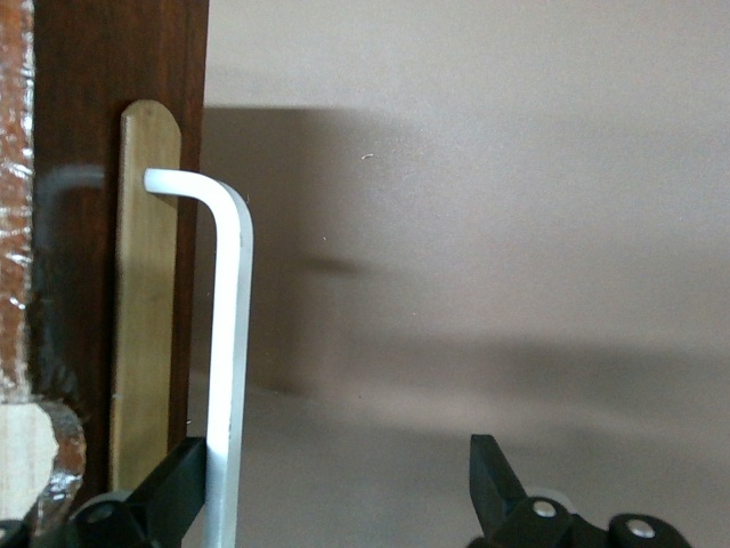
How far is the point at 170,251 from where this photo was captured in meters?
0.158

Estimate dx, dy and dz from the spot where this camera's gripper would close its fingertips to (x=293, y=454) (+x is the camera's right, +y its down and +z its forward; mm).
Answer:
(-39, 53, 125)

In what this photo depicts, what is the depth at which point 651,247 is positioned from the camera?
0.238 metres

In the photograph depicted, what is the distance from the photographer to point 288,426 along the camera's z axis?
0.288 m

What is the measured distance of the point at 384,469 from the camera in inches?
10.97

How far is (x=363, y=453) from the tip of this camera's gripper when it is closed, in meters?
0.126

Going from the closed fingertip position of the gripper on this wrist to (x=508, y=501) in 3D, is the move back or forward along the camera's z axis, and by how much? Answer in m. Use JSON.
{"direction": "back", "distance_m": 0.052}

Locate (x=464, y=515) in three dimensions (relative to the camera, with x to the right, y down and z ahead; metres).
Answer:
(0.060, 0.146, 0.271)

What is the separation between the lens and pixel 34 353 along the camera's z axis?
113 mm

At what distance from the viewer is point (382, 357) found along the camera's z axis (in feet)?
0.894

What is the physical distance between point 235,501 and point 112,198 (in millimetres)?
106

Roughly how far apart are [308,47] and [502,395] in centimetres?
23.8

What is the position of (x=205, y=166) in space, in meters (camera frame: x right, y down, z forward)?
(-0.104, -0.072, 0.283)

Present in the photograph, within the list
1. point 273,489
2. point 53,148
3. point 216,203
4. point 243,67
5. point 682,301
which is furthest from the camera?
point 273,489

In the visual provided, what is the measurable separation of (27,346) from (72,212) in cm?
3.7

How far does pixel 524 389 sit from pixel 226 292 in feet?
0.630

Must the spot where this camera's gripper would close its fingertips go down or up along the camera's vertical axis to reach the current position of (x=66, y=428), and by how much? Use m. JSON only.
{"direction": "up", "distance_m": 0.020}

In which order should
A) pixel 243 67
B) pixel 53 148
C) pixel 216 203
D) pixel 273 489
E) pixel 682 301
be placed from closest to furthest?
pixel 53 148 → pixel 216 203 → pixel 682 301 → pixel 243 67 → pixel 273 489

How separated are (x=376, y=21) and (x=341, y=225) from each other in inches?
4.74

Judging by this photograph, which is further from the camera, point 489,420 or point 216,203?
point 489,420

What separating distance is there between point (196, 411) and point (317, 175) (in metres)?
0.177

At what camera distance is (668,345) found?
241mm

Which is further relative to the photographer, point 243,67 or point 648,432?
point 243,67

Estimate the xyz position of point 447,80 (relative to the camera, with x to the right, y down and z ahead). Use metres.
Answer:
(0.045, -0.113, 0.251)

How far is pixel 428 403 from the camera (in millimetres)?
270

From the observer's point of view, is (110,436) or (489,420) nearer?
(110,436)

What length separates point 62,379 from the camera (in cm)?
12.2
